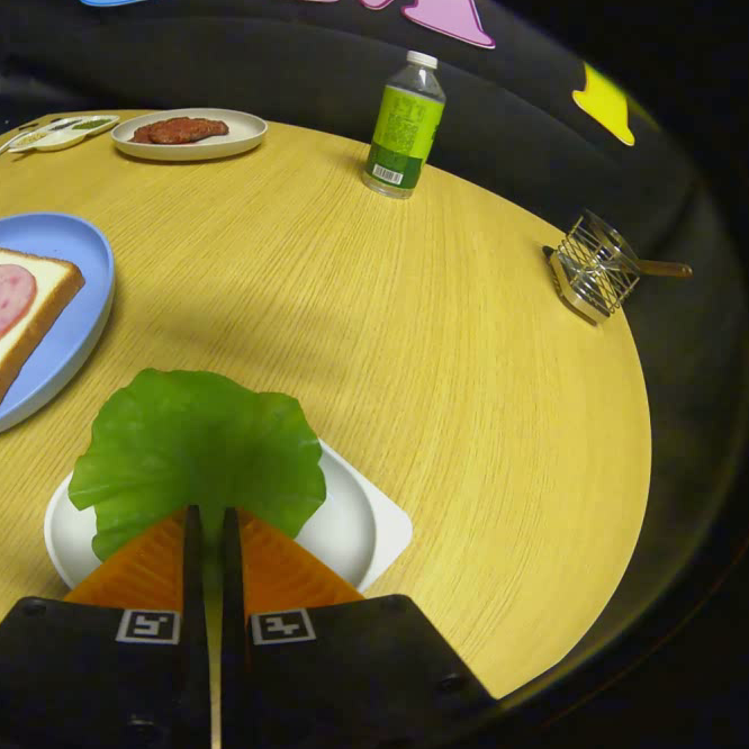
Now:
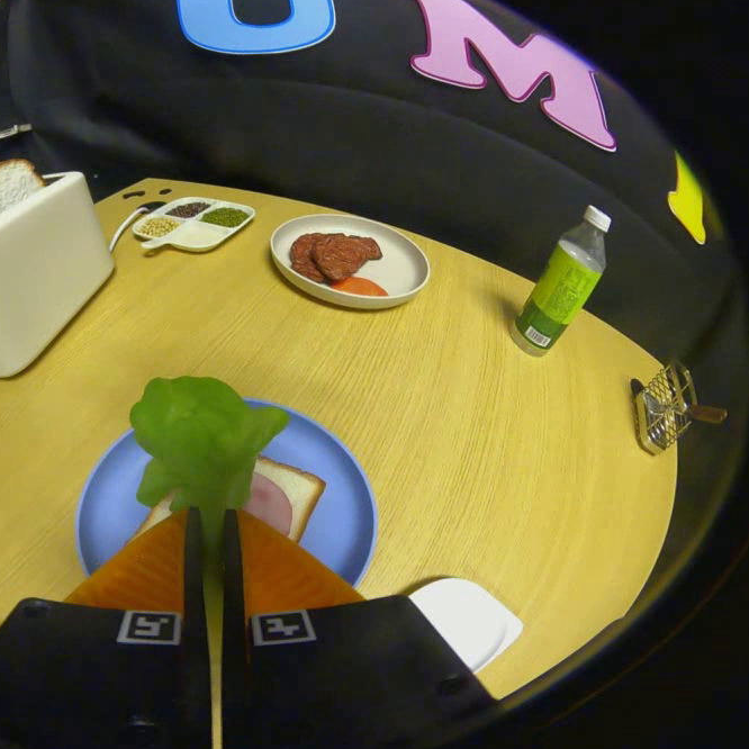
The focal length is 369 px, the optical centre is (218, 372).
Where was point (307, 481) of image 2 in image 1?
[56, 267]
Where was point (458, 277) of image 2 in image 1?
[311, 145]
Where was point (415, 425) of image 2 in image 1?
[211, 238]
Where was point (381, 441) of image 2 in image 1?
[167, 250]
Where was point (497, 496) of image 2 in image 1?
[320, 303]
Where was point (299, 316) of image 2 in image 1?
[121, 175]
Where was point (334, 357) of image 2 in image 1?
[141, 196]
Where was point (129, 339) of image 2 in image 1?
out of view
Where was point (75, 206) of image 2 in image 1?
out of view
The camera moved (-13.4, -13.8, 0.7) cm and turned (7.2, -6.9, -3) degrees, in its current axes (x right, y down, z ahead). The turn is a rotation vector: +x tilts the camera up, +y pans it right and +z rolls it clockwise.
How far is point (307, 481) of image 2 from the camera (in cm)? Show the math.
Match in image 1: (56, 267)
Lens distortion: too large to triangulate
Depth ≈ 22.9 cm
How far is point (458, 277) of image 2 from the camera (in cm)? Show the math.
Match in image 1: (311, 145)
Lens distortion: too large to triangulate
Depth ≈ 40.8 cm
